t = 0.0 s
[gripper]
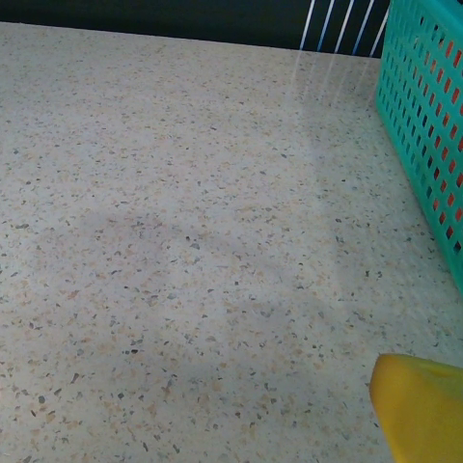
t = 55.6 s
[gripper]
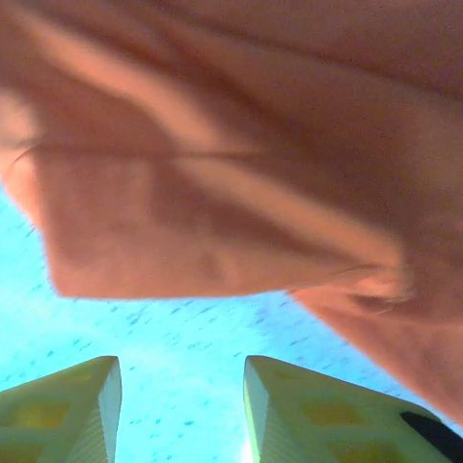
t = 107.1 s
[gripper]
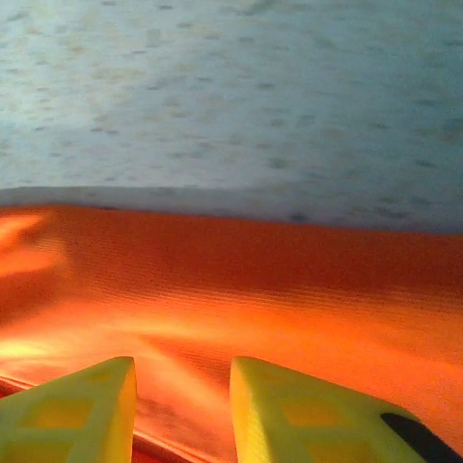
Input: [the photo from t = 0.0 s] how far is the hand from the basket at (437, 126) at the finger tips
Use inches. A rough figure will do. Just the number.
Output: 8
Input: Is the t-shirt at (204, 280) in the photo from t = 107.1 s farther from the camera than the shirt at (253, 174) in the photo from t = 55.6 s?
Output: No.
